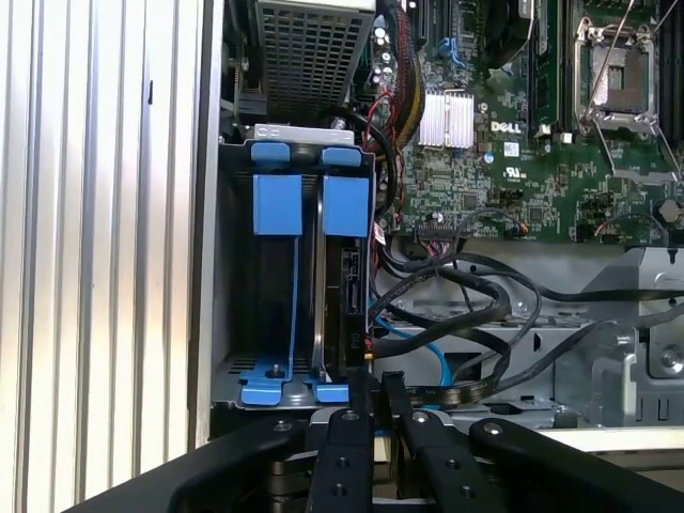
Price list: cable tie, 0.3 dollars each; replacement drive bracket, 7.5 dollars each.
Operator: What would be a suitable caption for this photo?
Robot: A gripper reaches into an open Dell computer with blue-tabbed drive bays and bundled black cables.
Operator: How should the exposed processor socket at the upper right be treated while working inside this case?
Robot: Avoid touching its contacts and keep tools and loose parts away from it, since it is easily damaged.
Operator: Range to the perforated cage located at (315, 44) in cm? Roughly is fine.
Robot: 21
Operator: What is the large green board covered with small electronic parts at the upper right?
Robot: It is a computer motherboard.
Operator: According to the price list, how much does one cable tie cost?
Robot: One cable tie costs 0.3 dollars.
